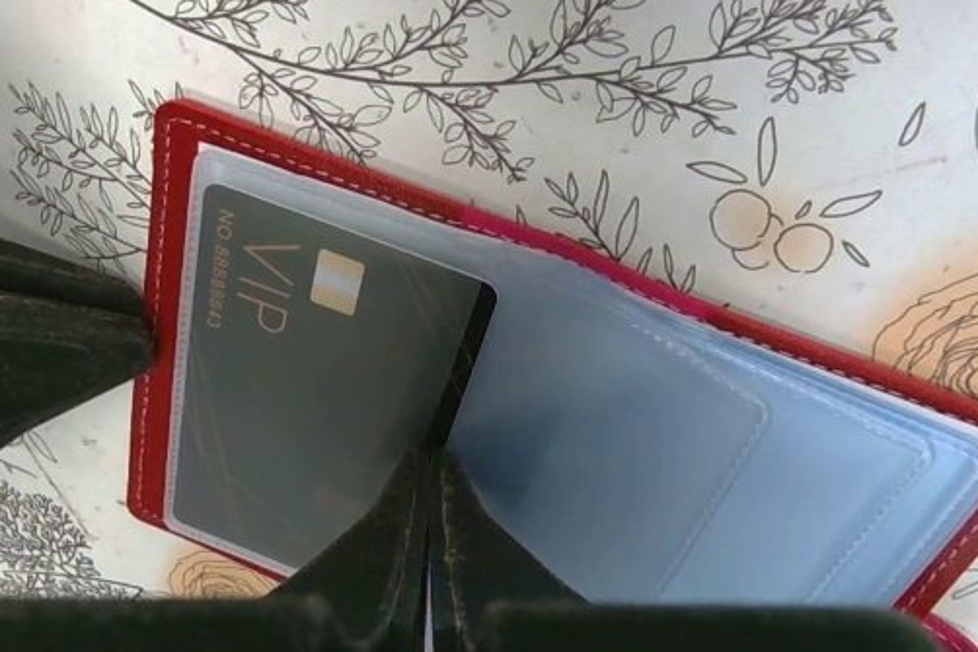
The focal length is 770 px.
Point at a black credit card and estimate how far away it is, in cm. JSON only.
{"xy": [334, 341], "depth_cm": 14.6}
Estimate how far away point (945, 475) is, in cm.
12.6
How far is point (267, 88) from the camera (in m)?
0.131
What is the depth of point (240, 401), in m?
0.161
